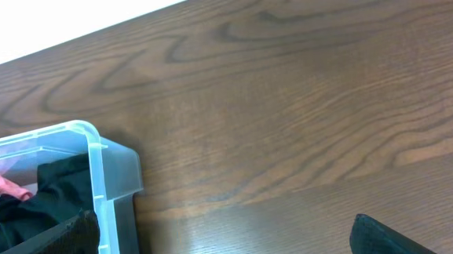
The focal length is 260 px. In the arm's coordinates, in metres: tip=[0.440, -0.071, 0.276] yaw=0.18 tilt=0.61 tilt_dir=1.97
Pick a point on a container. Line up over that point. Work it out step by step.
Container: at (11, 156)
Going straight down, the gripper lands at: (254, 195)
Error right in the image ~ -0.294 m
Error up in the image ~ 0.047 m
Image right, in the arm's axes = (cos(yaw), sin(yaw)) = (cos(0.18), sin(0.18)) = (0.984, 0.179)
Image up, in the arm's axes = (-sin(yaw), cos(yaw)) = (-0.179, 0.984)
Move = error right * image right + error up * image up = -0.294 * (0.984, 0.179) + 0.047 * (-0.179, 0.984) = (-0.298, -0.006) m
Goal = tip + move = (0.440, -0.071) + (-0.298, -0.006) = (0.142, -0.077) m
Distance to move = sqrt((-0.298)**2 + (-0.006)**2) = 0.298 m
Lined up already (within 0.02 m)? 0.298 >= 0.02, so no
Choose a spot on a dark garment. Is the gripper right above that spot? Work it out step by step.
Dark garment: at (12, 219)
Going straight down, the gripper lands at: (254, 195)
Error right in the image ~ -0.355 m
Error up in the image ~ -0.040 m
Image right, in the arm's axes = (cos(yaw), sin(yaw)) = (cos(0.18), sin(0.18)) = (0.984, 0.179)
Image up, in the arm's axes = (-sin(yaw), cos(yaw)) = (-0.179, 0.984)
Move = error right * image right + error up * image up = -0.355 * (0.984, 0.179) + (-0.040) * (-0.179, 0.984) = (-0.342, -0.103) m
Goal = tip + move = (0.440, -0.071) + (-0.342, -0.103) = (0.098, -0.174) m
Distance to move = sqrt((-0.342)**2 + (-0.103)**2) = 0.357 m
Lined up (within 0.02 m)? 0.357 >= 0.02, so no
